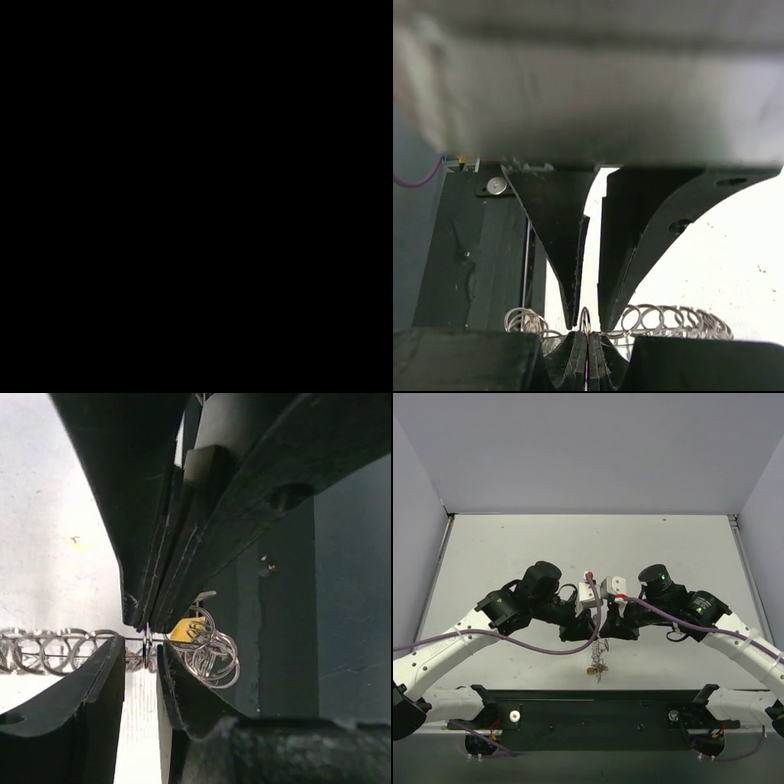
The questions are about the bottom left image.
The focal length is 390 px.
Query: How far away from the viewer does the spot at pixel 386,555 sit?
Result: Approx. 49.2cm.
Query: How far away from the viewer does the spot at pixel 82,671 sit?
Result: Approx. 10.3cm.
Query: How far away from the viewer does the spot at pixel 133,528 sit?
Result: Approx. 8.7cm.
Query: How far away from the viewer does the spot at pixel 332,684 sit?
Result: Approx. 43.1cm.
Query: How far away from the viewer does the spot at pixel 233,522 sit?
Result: Approx. 8.7cm.
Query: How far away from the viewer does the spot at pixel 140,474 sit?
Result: Approx. 7.1cm.
